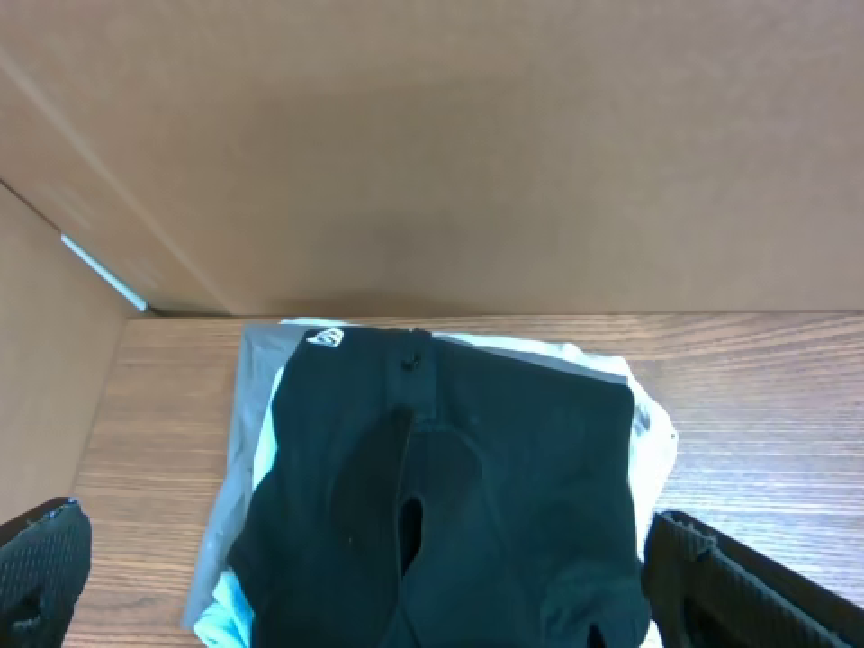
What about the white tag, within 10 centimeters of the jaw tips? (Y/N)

N.

